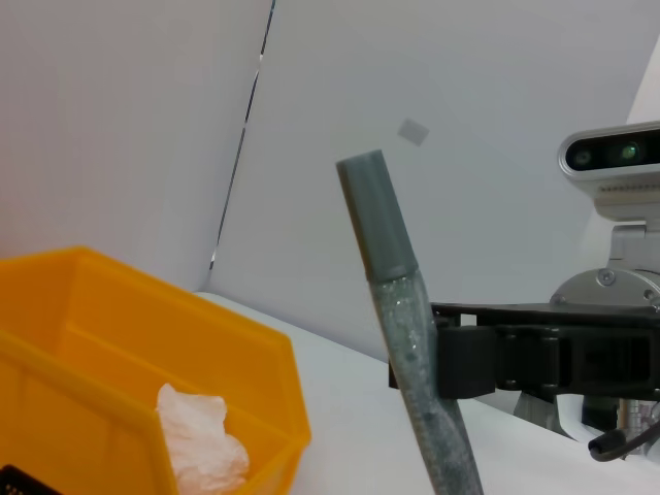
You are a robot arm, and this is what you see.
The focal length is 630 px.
Comparing how far point <198, 476> and point <481, 191> are from the camera, the nearer is point <198, 476>.
Point <275, 41> lies at roughly 0.73 metres from the camera.
Of point <299, 202> and point <135, 149>, the more distant from the viewpoint is point <299, 202>.
Straight-line distance, point <167, 252> to point <481, 191>: 0.35 metres.
The range from the camera to point <384, 121> is 0.71 metres.
